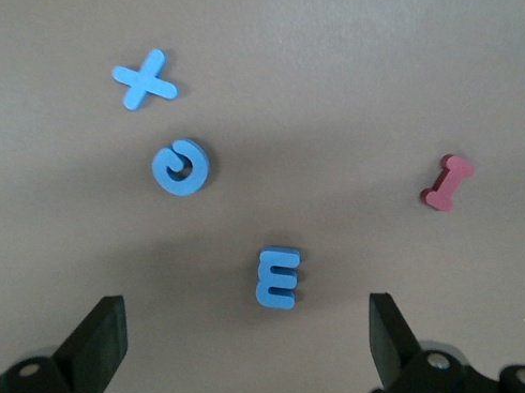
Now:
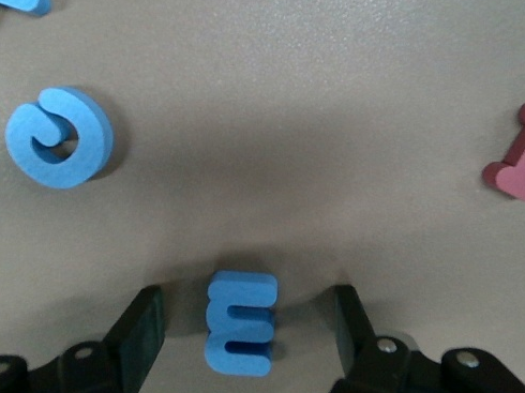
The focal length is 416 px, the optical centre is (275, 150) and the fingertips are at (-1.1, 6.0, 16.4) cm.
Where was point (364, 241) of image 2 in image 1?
[351, 232]
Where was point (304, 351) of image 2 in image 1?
[314, 296]
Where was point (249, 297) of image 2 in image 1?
[283, 261]
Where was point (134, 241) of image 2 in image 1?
[218, 225]
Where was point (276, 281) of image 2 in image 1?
[299, 252]
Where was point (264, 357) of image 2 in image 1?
[290, 297]
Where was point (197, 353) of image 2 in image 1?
[250, 292]
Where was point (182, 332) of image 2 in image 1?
[242, 280]
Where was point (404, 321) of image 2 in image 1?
[374, 281]
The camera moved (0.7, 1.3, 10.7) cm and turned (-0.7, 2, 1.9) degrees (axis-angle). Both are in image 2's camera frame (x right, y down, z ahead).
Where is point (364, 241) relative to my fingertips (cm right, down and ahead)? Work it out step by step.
Same point in image 1: (351, 232)
Lens distortion: small
Corrected for the turn = (351, 232) rotated by (0.7, -2, -1.9) degrees = (338, 224)
Shift in x = 338 - 364 = -26 px
Pixels from centre = 338 - 275 = 63 px
Depth = (focal length * move right - pixels from centre * move ahead) / shift = (416 * 0.7 - 63 * 10.7) / (-26) = (291.2 - 674.1) / (-26) = -382.9 / (-26) = 14.7 cm
Right of the camera = (x - centre x) * depth / focal length = (364 - 275) * 14.7 / 416 = 3.1 cm
Down from the camera = (y - centre y) * depth / focal length = (241 - 150) * 14.7 / 416 = 3.2 cm
Offset = (right, down, depth) - fingertips = (3.1, 3.2, 14.7) - (-1.1, 6.0, 16.4) = (4.2, -2.8, -1.7) cm
Between the fingers? no
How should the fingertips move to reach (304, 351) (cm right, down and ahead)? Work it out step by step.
Same point in image 1: (314, 296)
Lens distortion: small
Corrected for the turn = (314, 296) rotated by (0.7, -2, -1.9) degrees = (304, 289)
Shift in y = 289 - 351 = -62 px
Pixels from centre = 289 - 150 = 139 px
Depth = (focal length * move down - pixels from centre * move ahead) / shift = (416 * 1.3 - 139 * 10.7) / (-62) = (540.8 - 1487.3) / (-62) = -946.5 / (-62) = 15.3 cm
Right of the camera = (x - centre x) * depth / focal length = (304 - 275) * 15.3 / 416 = 1.1 cm
Down from the camera = (y - centre y) * depth / focal length = (351 - 150) * 15.3 / 416 = 7.4 cm
Offset = (right, down, depth) - fingertips = (1.1, 7.4, 15.3) - (-1.1, 6.0, 16.4) = (2.2, 1.4, -1.1) cm
Between the fingers? maybe
